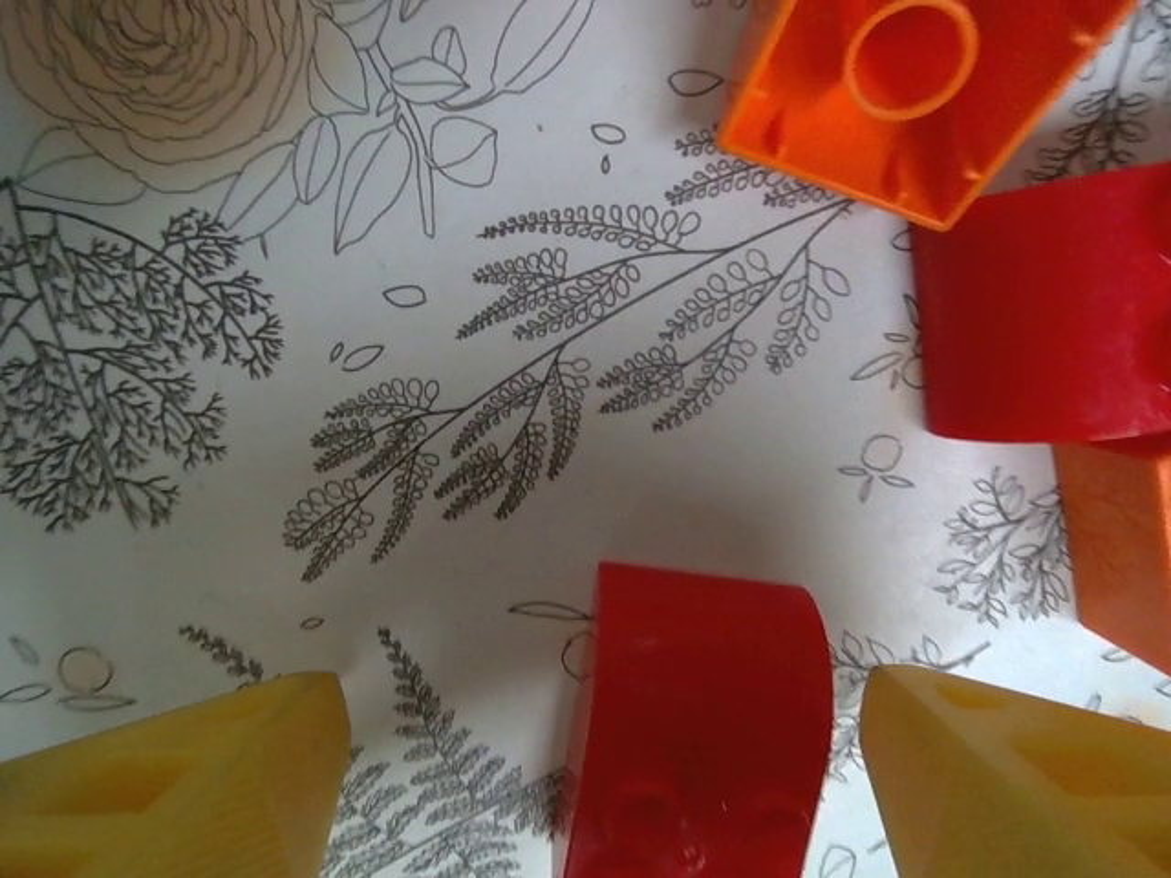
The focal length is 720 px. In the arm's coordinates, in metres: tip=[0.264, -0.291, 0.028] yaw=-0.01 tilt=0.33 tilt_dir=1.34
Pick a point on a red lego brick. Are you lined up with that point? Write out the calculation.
Red lego brick: at (694, 732)
Where the gripper would land: (605, 700)
Gap right in the image ~ 0.011 m
Gap up in the image ~ -0.002 m
Image right, in the arm's axes = (cos(yaw), sin(yaw)) = (cos(-0.01), sin(-0.01)) = (1.000, -0.010)
Image up, in the arm's axes = (-sin(yaw), cos(yaw)) = (0.010, 1.000)
Move = gap right * image right + gap up * image up = 0.011 * (1.000, -0.010) + (-0.002) * (0.010, 1.000) = (0.011, -0.002) m
Target = tip + move = (0.264, -0.291) + (0.011, -0.002) = (0.275, -0.293) m
Distance to move = sqrt(0.011**2 + (-0.002)**2) = 0.011 m
Lined up (within 0.02 m)? 0.011 < 0.02, so yes
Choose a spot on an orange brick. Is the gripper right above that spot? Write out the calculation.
Orange brick: at (915, 92)
Where the gripper would land: (605, 700)
Gap right in the image ~ 0.035 m
Gap up in the image ~ 0.073 m
Image right, in the arm's axes = (cos(yaw), sin(yaw)) = (cos(-0.01), sin(-0.01)) = (1.000, -0.010)
Image up, in the arm's axes = (-sin(yaw), cos(yaw)) = (0.010, 1.000)
Move = gap right * image right + gap up * image up = 0.035 * (1.000, -0.010) + 0.073 * (0.010, 1.000) = (0.036, 0.073) m
Target = tip + move = (0.264, -0.291) + (0.036, 0.073) = (0.300, -0.218) m
Distance to move = sqrt(0.036**2 + 0.073**2) = 0.081 m
Lined up (within 0.02 m)? 0.081 >= 0.02, so no
